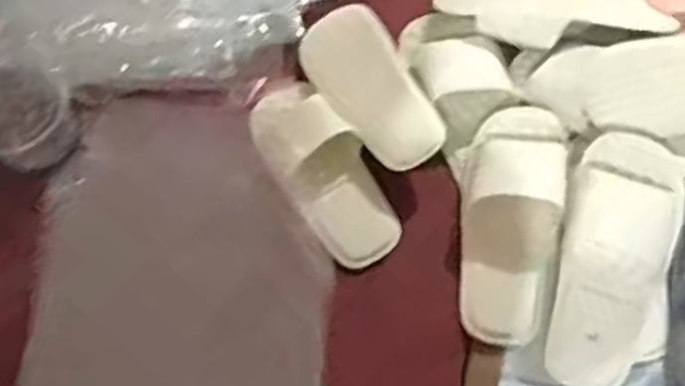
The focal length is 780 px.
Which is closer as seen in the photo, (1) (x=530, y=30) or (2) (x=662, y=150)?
(2) (x=662, y=150)

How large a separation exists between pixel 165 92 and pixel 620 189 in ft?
1.587

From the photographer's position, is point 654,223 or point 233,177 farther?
point 233,177

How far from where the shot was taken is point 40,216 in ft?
2.714

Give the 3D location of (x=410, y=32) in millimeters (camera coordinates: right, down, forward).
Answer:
(77, -183, 891)

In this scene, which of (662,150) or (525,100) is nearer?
(662,150)

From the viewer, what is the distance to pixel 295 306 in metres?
0.798

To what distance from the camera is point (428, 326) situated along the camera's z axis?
778 mm

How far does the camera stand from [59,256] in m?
0.812

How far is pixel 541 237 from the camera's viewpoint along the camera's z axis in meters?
0.773

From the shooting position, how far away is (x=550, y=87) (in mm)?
835

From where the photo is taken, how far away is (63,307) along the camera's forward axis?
792 mm

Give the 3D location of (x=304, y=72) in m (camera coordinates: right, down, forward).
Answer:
(-0.042, -0.135, 0.872)

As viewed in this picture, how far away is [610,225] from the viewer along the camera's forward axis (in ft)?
2.456

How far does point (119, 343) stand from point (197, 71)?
29.9cm

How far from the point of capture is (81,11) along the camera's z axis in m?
0.839

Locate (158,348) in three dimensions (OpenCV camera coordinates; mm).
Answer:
(-183, 155, 781)

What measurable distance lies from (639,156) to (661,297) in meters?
0.138

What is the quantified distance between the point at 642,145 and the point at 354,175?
0.290 meters

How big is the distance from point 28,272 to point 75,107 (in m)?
0.177

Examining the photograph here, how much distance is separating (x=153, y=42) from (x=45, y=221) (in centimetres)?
22.0
